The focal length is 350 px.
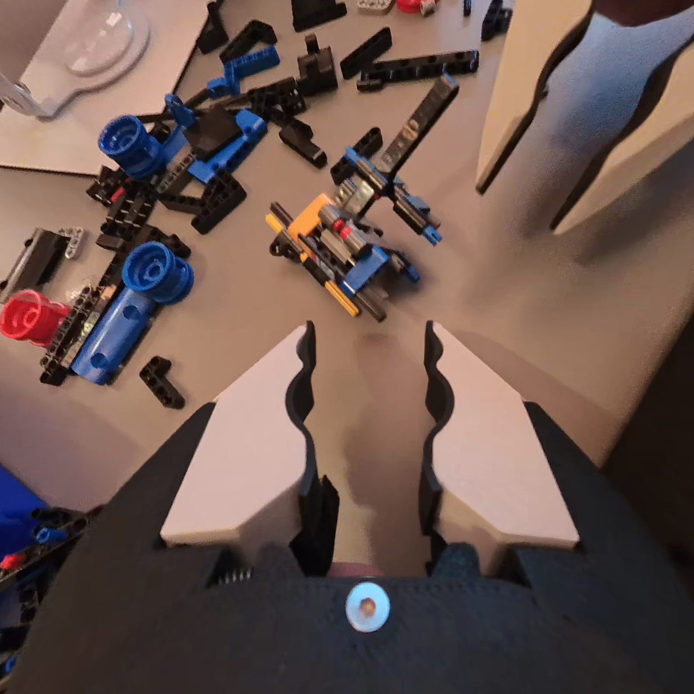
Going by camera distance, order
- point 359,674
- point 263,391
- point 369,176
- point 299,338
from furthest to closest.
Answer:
point 369,176 > point 299,338 > point 263,391 > point 359,674

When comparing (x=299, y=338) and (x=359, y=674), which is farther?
(x=299, y=338)

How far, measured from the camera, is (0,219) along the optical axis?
0.291 meters

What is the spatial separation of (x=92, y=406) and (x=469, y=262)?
22.7 cm

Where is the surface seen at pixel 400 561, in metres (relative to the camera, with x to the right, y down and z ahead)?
(0.023, 0.092, 0.144)

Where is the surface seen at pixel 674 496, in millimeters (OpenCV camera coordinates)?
(113, 51, 110)

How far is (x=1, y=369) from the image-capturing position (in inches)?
9.54

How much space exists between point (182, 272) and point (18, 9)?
1.323ft

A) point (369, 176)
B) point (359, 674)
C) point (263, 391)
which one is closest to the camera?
point (359, 674)

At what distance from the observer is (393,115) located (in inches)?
8.67

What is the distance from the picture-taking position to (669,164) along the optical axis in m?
0.164

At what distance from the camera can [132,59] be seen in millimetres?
295

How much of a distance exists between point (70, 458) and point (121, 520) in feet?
0.598

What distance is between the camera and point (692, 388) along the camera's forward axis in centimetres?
12.1

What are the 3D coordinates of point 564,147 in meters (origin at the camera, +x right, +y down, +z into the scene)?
(0.116, -0.104, 0.182)

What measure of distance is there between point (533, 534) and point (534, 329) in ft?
0.398

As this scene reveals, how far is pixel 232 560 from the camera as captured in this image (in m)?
0.062

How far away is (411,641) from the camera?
43mm

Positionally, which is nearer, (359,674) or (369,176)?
(359,674)

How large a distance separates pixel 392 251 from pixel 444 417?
10.0cm

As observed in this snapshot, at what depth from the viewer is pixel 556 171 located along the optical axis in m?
0.179

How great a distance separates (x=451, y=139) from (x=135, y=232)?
20.5 cm
